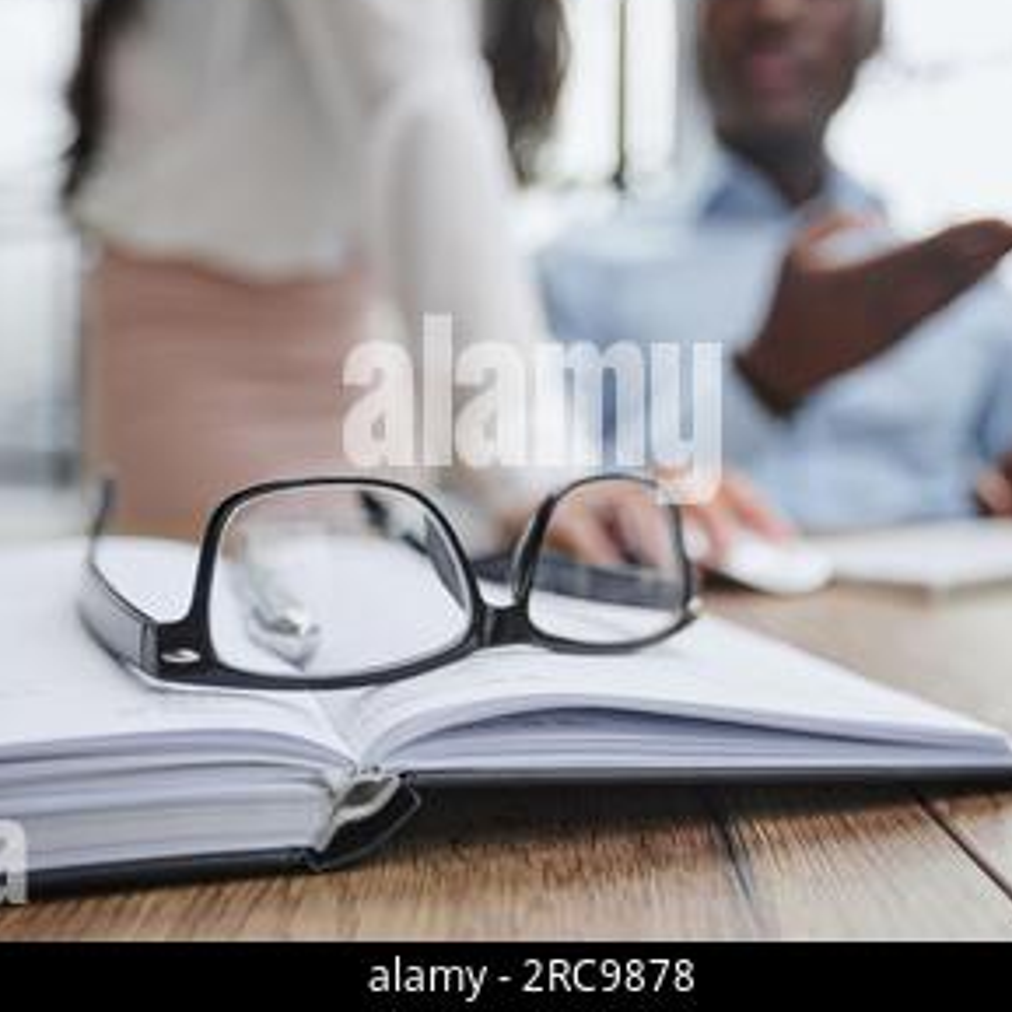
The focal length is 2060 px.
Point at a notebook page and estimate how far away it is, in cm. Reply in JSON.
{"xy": [660, 684], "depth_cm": 40.8}
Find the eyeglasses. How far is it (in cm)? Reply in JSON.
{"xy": [397, 590], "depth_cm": 48.4}
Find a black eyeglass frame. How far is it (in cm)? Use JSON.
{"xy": [477, 635], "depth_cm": 43.0}
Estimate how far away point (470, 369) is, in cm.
64.0
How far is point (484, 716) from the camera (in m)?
0.389
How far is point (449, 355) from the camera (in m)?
0.650
